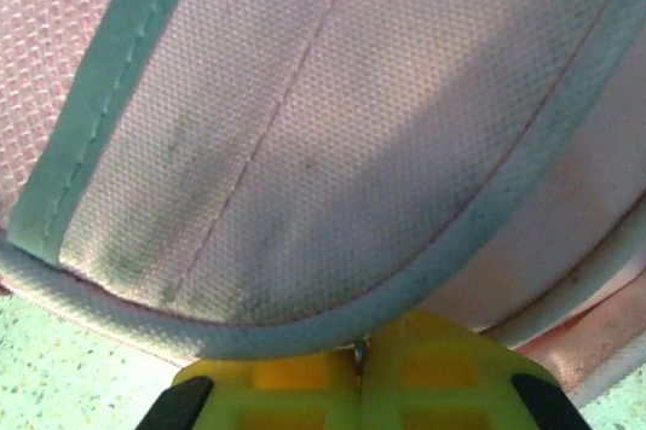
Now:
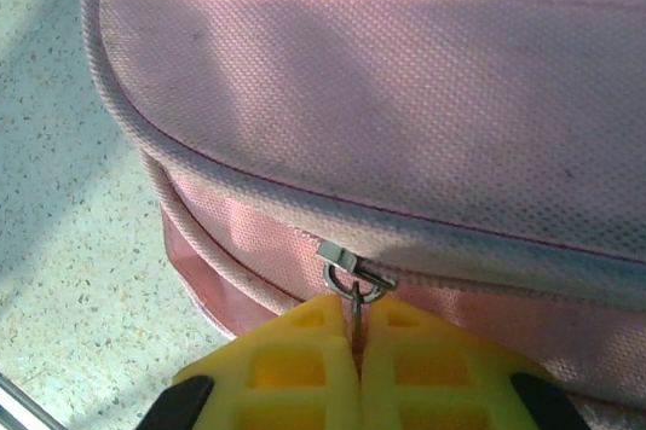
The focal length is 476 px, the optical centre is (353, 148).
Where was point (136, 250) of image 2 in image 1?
out of view
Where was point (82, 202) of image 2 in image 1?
out of view
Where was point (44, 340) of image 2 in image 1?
out of view
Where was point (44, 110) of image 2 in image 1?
out of view
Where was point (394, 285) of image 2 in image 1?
moved
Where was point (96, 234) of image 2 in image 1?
out of view
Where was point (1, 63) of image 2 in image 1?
out of view
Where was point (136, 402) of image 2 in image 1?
out of view
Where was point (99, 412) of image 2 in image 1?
out of view
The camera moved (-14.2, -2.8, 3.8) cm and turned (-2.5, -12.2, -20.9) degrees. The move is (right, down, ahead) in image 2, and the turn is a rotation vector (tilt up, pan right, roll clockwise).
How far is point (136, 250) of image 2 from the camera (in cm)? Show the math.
Same point in image 1: out of view, so can't triangulate
Estimated depth ≈ 25.1 cm
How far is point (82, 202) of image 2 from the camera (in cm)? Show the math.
Same point in image 1: out of view, so can't triangulate
Estimated depth ≈ 26.6 cm
